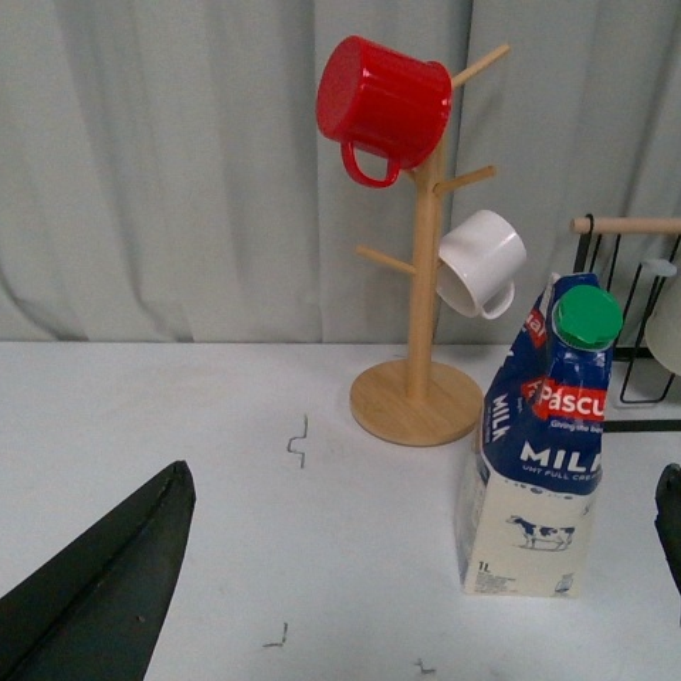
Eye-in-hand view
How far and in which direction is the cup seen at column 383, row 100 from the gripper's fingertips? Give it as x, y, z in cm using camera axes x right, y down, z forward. 0.4, -18.0, 25.7
